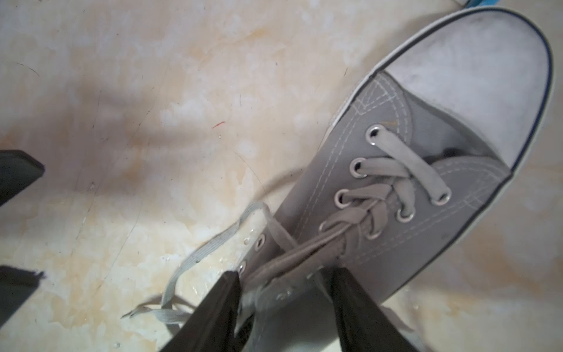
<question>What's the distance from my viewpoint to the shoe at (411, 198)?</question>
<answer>10.2 cm</answer>
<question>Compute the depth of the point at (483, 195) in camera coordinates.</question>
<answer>10.7 cm</answer>
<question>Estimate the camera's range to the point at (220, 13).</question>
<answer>16.8 cm</answer>
